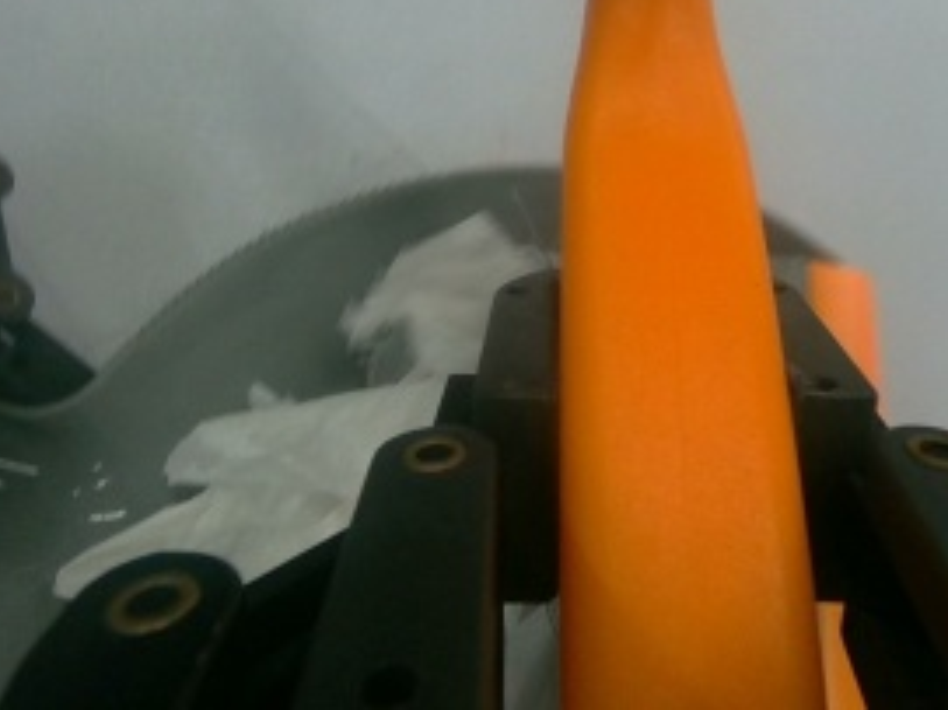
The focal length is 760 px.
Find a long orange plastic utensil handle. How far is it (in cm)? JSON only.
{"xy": [683, 561], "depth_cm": 6.7}
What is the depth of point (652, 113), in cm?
9.3
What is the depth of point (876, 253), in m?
0.193
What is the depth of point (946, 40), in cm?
23.5
